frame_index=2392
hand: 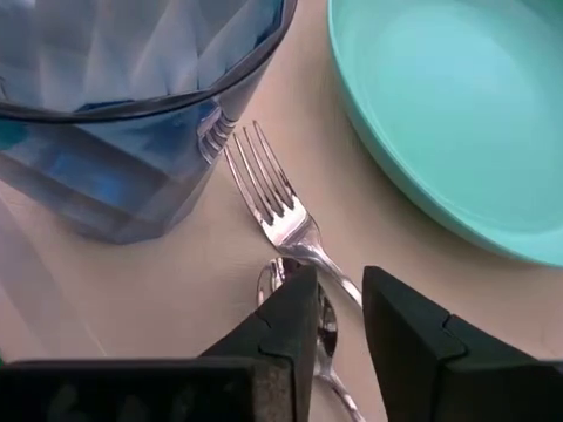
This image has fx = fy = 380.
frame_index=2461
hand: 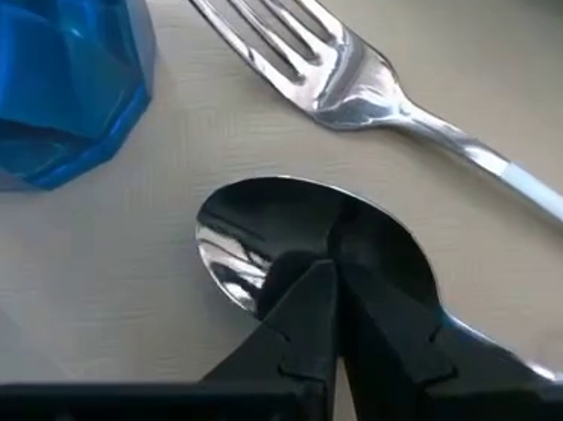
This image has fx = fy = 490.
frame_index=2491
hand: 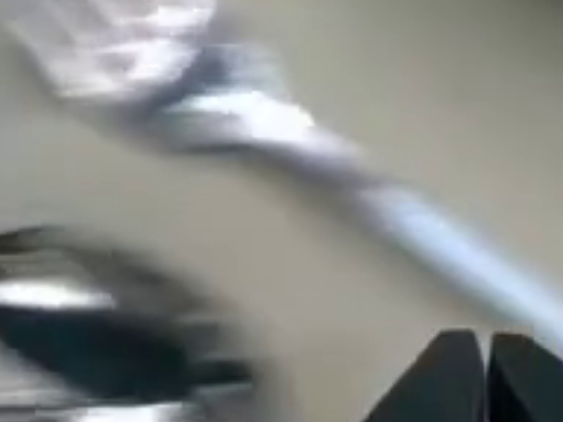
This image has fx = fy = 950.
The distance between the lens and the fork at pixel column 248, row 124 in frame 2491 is 5.9 in.
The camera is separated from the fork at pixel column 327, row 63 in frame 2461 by 4.8 in.
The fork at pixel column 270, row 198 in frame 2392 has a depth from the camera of 7.3 in.
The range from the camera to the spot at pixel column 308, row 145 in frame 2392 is 8.0 in.
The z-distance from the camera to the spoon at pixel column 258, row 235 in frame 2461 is 4.4 in.
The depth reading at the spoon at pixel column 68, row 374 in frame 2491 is 5.4 in.
